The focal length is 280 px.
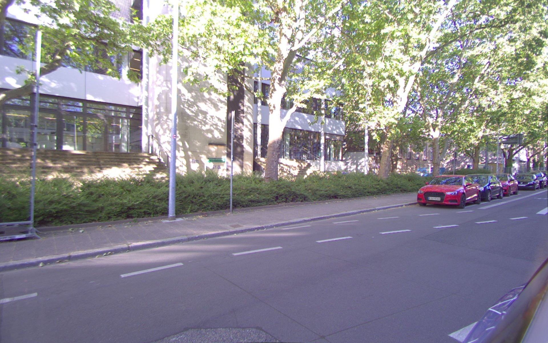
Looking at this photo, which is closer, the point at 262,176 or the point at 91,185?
the point at 91,185

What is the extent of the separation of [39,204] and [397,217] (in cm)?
1005

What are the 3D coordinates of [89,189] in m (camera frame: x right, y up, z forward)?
(-4.98, -0.57, 7.78)

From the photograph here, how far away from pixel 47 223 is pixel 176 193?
334cm

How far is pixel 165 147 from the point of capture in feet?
54.2

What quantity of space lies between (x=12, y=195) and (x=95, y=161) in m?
7.38

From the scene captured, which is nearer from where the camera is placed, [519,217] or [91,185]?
[91,185]

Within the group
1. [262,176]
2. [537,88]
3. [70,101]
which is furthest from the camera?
[537,88]

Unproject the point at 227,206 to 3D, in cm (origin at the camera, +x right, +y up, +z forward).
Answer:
(-145, -124, 947)

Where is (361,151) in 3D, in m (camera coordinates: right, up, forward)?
(13.86, 2.44, 43.21)

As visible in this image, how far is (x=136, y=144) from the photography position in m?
21.6

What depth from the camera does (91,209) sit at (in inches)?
286

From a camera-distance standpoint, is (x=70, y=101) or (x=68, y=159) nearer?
(x=68, y=159)

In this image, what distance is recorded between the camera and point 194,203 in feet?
29.2

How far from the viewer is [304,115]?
30087 mm

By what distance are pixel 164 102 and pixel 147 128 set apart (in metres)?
1.72

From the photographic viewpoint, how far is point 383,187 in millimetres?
15820

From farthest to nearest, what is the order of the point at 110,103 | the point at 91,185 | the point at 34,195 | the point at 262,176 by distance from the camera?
the point at 110,103
the point at 262,176
the point at 91,185
the point at 34,195

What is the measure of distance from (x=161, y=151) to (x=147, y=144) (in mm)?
848

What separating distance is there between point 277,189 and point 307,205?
1473 mm

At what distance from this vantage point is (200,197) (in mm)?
9170

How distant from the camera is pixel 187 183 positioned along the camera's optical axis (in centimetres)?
1003

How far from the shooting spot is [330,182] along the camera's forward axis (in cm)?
1428
